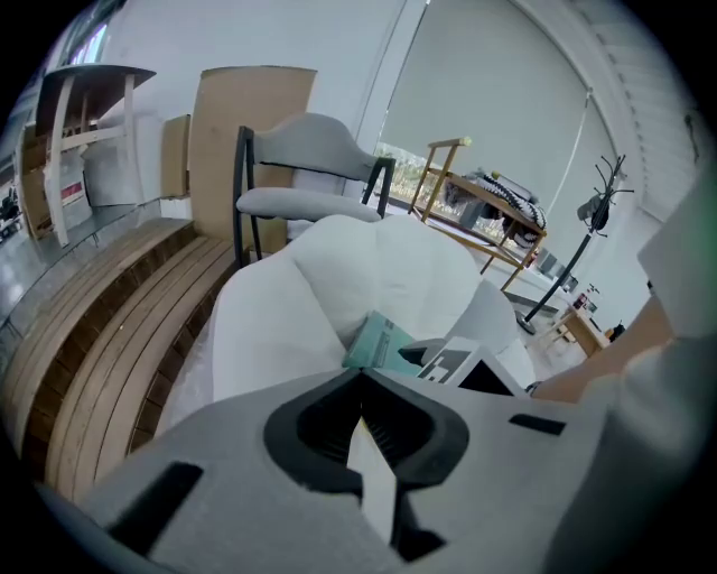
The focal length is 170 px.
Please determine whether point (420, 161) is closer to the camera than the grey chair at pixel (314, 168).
Nope

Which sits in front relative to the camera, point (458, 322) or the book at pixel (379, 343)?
book at pixel (379, 343)

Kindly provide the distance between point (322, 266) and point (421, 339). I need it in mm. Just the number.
413

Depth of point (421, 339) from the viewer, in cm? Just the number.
54.1

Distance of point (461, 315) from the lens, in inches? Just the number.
21.4

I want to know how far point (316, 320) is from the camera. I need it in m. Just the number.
0.296

